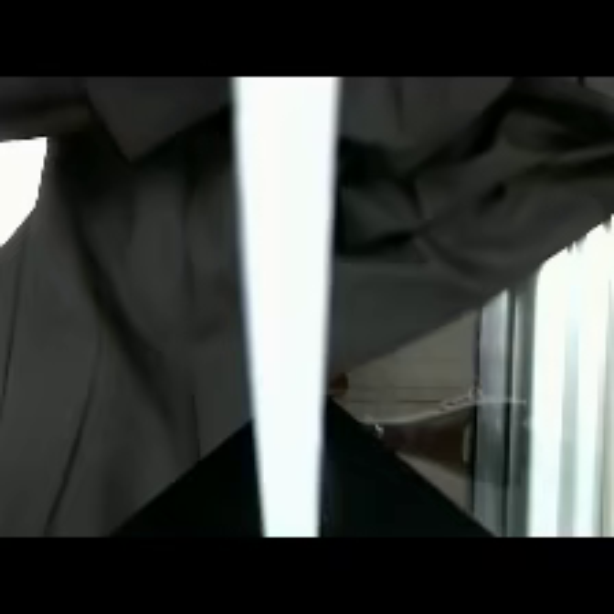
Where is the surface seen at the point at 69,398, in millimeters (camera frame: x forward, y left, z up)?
(294, 97, -36)

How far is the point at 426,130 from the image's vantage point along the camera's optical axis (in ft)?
0.96

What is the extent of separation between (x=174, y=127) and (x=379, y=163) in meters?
0.09

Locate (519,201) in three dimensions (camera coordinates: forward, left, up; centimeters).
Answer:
(30.0, -10.6, 5.3)

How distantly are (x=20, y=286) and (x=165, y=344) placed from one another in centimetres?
6.8

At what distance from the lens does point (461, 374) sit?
0.31 meters

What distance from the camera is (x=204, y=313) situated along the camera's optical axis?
295 mm

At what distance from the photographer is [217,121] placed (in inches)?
11.51

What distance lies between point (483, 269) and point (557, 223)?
1.61 inches

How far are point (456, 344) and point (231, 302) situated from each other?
0.347 feet

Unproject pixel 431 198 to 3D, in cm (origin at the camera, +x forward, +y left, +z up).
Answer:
(29.5, -6.5, 5.3)

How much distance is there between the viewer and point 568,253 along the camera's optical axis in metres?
0.31

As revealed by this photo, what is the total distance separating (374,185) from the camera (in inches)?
11.54

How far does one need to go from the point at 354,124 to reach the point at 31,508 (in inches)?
8.76

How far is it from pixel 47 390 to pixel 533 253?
22.8 cm

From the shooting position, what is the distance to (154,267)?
0.966 ft

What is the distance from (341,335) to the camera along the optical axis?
300mm

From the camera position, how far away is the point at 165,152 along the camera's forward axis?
0.960ft
